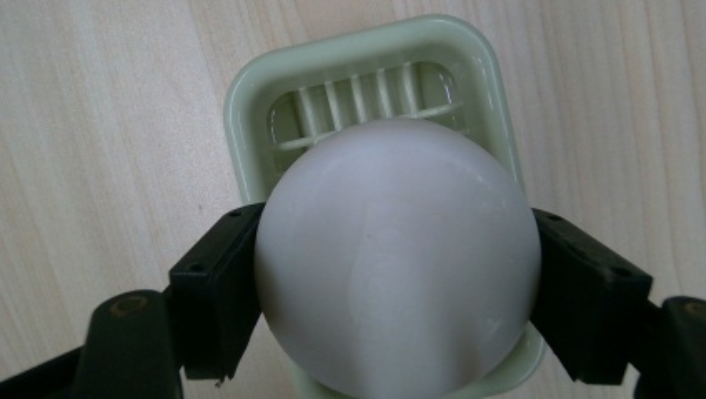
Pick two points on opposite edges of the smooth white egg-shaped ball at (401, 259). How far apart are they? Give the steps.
Physical size ≈ 6.1 cm
Opposite edges: (255, 259), (540, 259)
Apparent size = 540 - 255 = 285 px
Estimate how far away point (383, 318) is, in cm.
7.2
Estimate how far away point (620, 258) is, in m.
0.069
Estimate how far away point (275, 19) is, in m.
0.136
